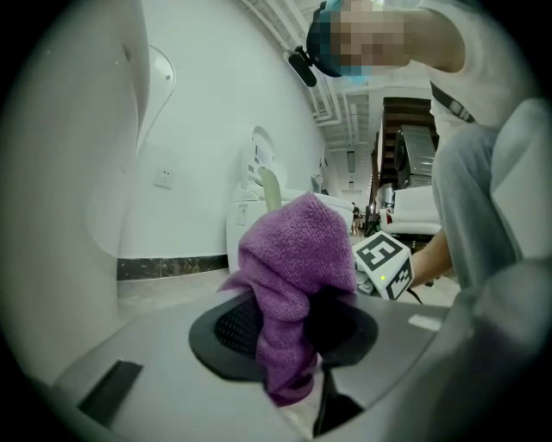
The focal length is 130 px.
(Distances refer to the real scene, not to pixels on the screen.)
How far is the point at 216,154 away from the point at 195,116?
0.241 metres

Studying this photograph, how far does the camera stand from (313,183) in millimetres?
2135

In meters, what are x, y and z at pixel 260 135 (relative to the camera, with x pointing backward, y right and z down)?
(-0.870, -0.122, -0.636)

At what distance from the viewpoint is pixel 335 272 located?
6.9 cm

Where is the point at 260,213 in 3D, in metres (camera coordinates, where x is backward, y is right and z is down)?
(-0.526, -0.066, -0.027)

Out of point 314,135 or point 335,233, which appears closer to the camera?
point 335,233

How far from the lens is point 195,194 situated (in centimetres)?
57.8

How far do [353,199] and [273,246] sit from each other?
5.398 metres

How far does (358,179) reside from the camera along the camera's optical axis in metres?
4.463

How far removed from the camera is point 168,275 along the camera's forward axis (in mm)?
473

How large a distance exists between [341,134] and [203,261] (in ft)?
11.556

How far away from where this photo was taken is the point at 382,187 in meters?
2.018

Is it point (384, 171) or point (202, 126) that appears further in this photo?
point (384, 171)

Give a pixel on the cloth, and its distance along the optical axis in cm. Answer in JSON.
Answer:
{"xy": [297, 258], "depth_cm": 7.1}

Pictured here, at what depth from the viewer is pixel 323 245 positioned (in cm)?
7.0

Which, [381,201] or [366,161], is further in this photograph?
[366,161]

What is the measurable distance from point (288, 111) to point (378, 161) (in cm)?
276.4

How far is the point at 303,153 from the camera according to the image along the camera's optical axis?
1716 millimetres
